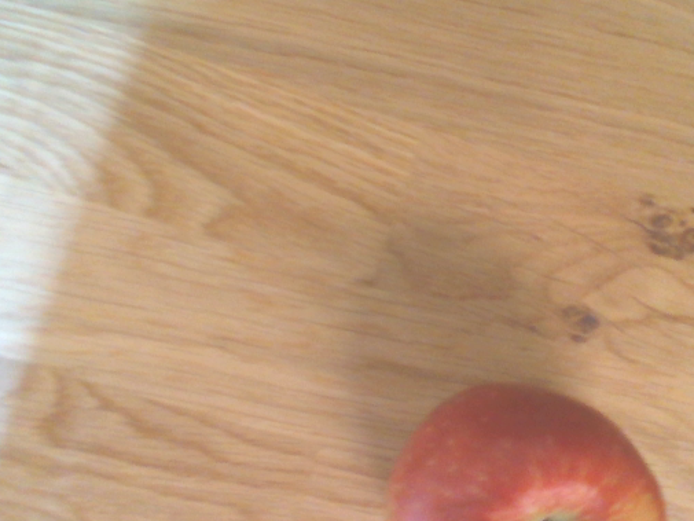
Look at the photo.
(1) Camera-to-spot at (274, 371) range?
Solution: Around 10.3 inches.
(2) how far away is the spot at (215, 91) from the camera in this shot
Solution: Around 10.1 inches.
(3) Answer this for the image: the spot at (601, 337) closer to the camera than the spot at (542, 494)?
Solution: No.
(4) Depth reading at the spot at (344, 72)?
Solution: Around 10.1 inches.
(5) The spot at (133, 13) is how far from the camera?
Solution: Around 10.1 inches.
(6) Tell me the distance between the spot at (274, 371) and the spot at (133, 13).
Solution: Around 4.6 inches.
